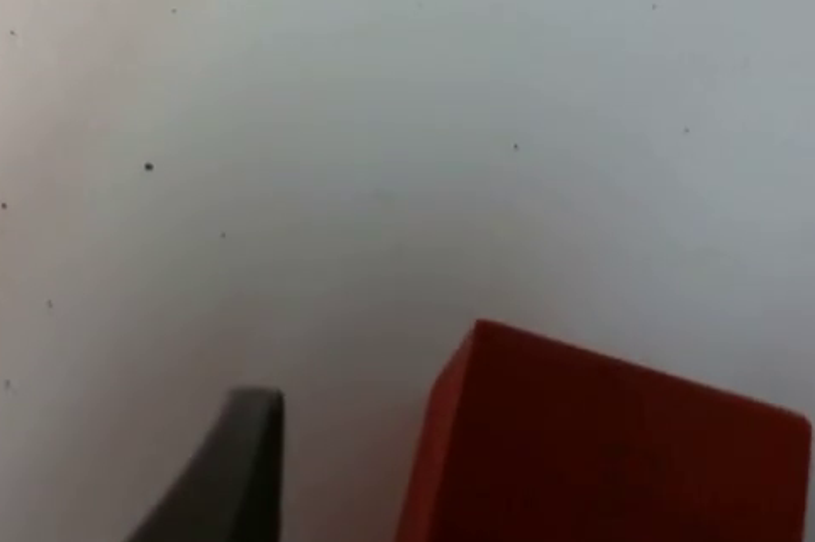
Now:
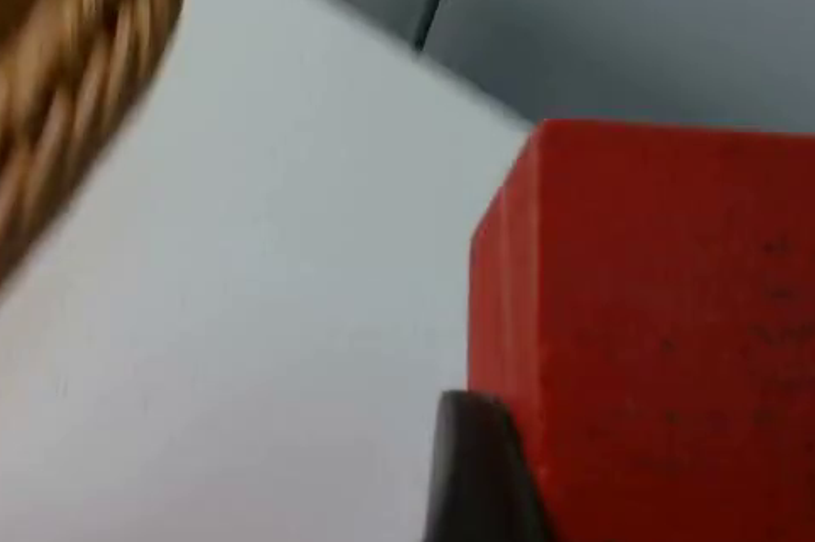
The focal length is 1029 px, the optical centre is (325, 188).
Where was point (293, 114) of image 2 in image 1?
out of view
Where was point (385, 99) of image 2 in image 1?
out of view
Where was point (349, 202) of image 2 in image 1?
out of view
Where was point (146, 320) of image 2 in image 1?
out of view
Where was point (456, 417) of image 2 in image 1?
on the gripper
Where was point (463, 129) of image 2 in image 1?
out of view
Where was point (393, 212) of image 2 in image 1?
out of view
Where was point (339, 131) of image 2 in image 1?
out of view
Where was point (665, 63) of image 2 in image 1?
out of view
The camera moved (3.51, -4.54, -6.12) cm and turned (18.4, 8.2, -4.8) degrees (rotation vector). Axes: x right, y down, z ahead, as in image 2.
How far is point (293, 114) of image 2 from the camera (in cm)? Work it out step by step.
Match in image 1: out of view, so can't triangulate
Estimated depth ≈ 39.4 cm
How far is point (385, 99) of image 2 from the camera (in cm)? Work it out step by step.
Match in image 1: out of view, so can't triangulate
Estimated depth ≈ 41.0 cm
